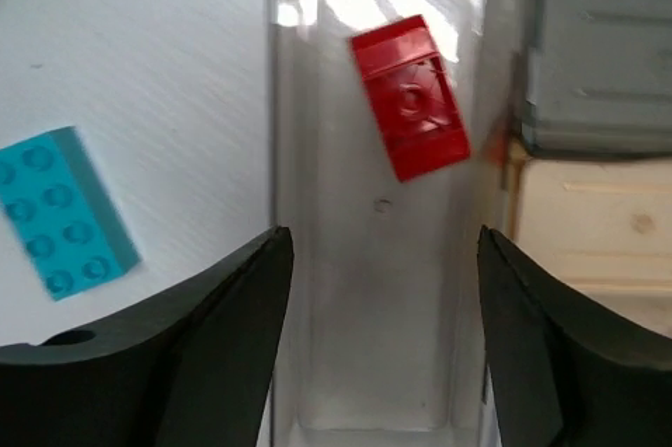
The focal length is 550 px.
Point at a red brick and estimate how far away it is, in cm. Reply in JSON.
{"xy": [410, 97], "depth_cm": 21.3}
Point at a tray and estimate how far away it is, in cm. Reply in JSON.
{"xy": [512, 171], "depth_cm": 17.8}
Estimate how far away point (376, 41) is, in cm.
20.7
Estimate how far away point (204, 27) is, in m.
0.22
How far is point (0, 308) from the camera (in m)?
0.24
